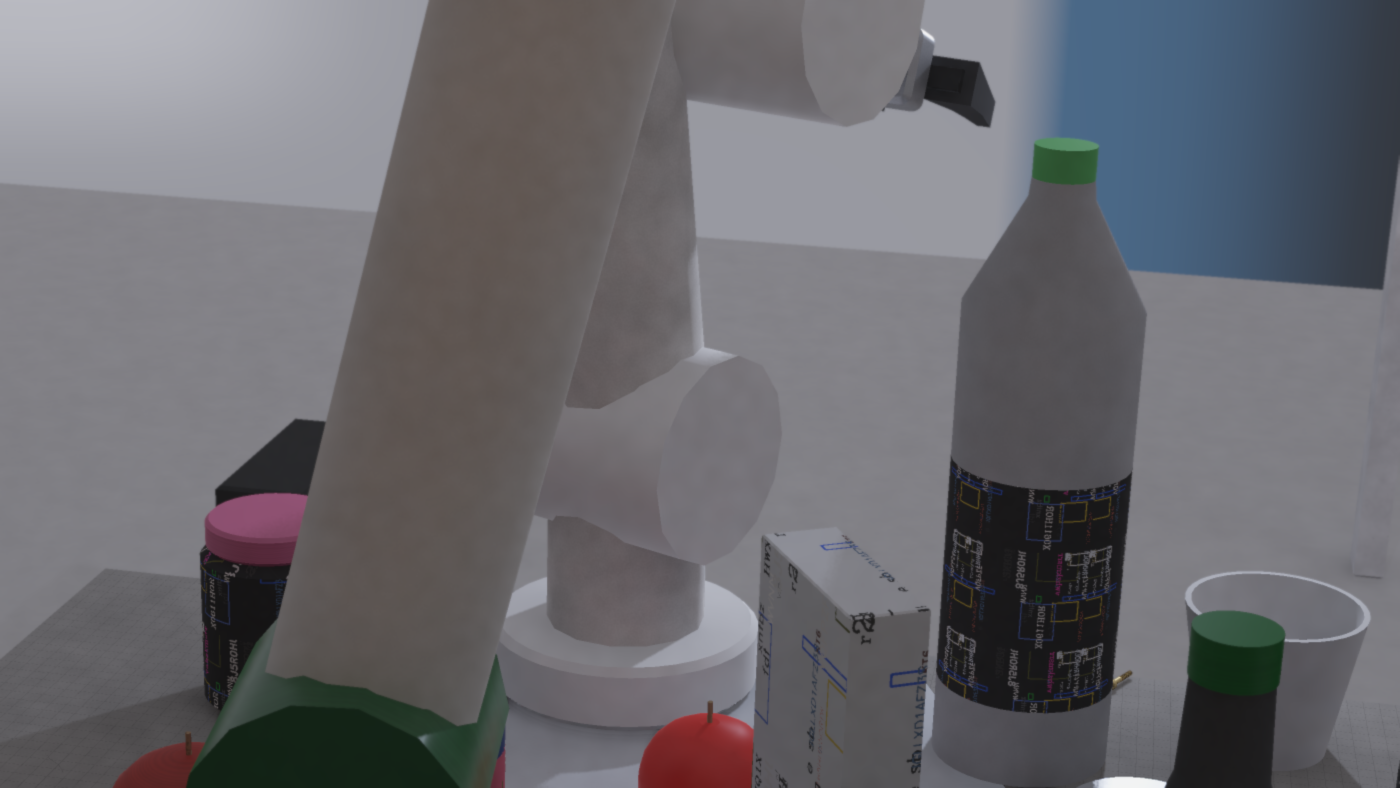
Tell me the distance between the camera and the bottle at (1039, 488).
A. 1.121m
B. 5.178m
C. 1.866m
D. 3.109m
A
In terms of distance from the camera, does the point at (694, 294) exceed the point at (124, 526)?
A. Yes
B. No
B
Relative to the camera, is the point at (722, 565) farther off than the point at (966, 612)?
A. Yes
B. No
A
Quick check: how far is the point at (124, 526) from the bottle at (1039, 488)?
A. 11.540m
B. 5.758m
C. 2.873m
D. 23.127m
C
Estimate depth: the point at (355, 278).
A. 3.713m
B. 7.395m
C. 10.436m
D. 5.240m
D
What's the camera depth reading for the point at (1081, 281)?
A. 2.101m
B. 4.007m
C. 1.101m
C
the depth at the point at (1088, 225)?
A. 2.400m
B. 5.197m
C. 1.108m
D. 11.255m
C
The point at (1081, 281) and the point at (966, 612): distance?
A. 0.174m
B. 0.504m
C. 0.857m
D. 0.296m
A
